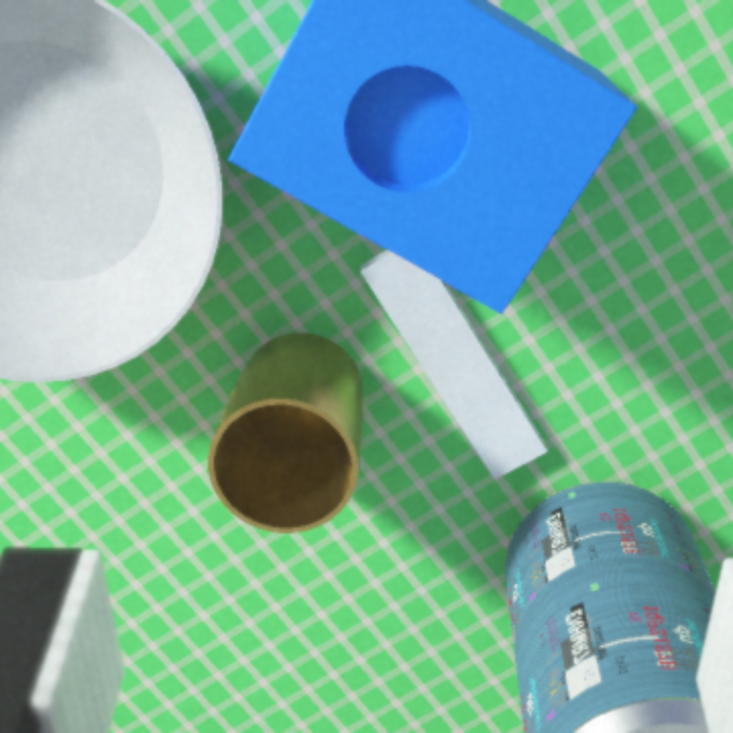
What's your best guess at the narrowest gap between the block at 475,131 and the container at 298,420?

approx. 51 millimetres

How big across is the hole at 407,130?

approx. 31 millimetres

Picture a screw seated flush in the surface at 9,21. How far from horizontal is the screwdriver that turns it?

approx. 47 degrees

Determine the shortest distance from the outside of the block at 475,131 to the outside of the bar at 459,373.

approx. 8 millimetres

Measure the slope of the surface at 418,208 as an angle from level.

approx. 0 degrees

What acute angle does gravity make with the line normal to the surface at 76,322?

approx. 48 degrees

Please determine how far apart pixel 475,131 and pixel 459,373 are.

approx. 105 millimetres

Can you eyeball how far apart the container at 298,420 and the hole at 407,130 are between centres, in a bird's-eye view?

approx. 103 millimetres

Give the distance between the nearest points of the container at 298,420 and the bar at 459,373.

approx. 19 millimetres

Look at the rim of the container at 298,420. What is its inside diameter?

approx. 39 millimetres

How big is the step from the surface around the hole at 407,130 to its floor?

approx. 9 millimetres

